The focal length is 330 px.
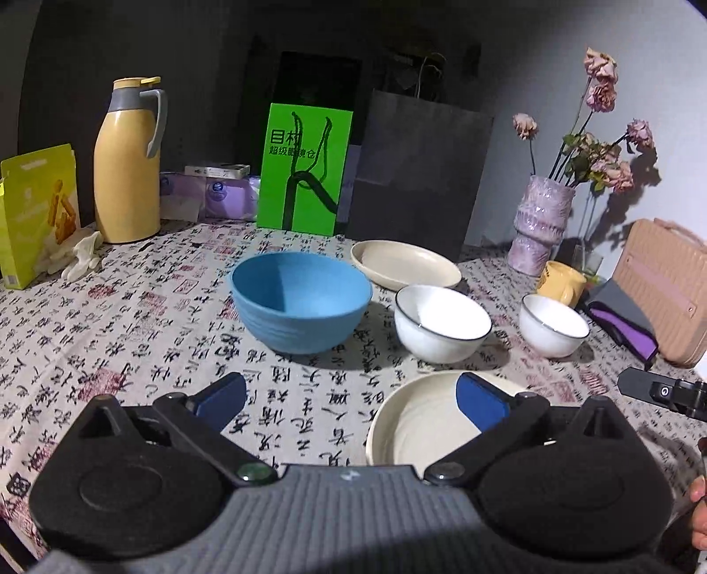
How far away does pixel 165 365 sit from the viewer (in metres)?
0.29

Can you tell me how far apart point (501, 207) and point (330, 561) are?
72.21 inches

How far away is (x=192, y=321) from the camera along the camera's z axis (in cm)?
36.2

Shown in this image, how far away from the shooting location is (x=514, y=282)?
67.4 centimetres

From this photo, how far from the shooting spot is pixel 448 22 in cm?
240.2

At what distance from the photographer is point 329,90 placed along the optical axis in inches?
156.02

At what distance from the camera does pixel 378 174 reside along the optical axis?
65.7 centimetres

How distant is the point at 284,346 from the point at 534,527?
11.61 inches

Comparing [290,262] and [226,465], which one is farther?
[290,262]

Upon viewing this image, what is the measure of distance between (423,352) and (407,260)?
333 mm

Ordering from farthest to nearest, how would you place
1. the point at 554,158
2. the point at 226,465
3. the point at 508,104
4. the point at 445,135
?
the point at 508,104
the point at 554,158
the point at 445,135
the point at 226,465

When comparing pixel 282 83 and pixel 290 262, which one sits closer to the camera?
pixel 290 262

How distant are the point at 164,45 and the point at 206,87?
64.8 cm

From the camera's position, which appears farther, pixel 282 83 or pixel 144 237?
pixel 282 83

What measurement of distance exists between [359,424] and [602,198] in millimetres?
1104

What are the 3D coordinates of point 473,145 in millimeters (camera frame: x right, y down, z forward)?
(250, -304, 598)

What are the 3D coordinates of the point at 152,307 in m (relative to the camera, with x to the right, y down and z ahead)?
(-0.254, 0.017, 0.367)

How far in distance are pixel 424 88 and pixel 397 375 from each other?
326.2 centimetres

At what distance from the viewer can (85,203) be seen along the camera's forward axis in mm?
2408

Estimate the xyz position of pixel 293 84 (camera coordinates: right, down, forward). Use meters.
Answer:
(-0.809, -2.922, 3.880)

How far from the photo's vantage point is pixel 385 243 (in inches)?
25.78

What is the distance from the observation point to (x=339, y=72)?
383.0 cm

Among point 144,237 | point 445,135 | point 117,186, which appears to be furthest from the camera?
point 445,135
